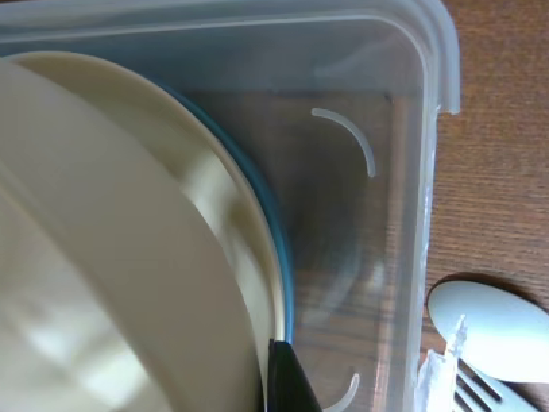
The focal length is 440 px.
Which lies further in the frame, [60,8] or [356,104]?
[356,104]

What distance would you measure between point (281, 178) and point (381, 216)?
4.7cm

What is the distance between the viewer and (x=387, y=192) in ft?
0.630

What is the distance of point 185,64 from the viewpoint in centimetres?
20.3

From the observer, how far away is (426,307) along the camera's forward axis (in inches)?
7.64

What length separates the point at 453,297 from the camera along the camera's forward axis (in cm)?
18.9

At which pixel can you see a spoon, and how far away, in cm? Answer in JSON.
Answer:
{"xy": [501, 345], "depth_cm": 18.6}

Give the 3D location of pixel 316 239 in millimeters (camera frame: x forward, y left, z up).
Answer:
(203, -19, -16)

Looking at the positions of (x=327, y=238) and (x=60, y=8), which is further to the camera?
(x=327, y=238)

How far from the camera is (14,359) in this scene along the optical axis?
0.123 metres

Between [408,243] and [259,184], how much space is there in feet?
0.231

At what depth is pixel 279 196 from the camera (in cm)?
20.5

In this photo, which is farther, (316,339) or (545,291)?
(316,339)

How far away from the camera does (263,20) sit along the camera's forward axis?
4.26 inches

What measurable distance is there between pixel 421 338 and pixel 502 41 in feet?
0.409

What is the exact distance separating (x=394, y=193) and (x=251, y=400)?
0.132m

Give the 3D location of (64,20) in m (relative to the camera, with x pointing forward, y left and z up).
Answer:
(0.122, 0.061, 0.053)

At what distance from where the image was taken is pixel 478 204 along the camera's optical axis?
7.22 inches
